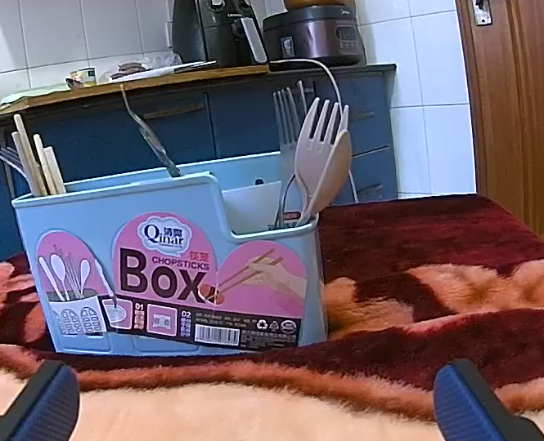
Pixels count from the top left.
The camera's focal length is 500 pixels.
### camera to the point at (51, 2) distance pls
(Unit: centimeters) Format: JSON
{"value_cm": 126.3}

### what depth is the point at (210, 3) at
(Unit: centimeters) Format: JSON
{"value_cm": 129.7}

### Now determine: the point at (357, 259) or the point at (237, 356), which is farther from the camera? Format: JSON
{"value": "point at (357, 259)"}

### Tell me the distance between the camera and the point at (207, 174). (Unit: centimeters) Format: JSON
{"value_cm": 26.3}

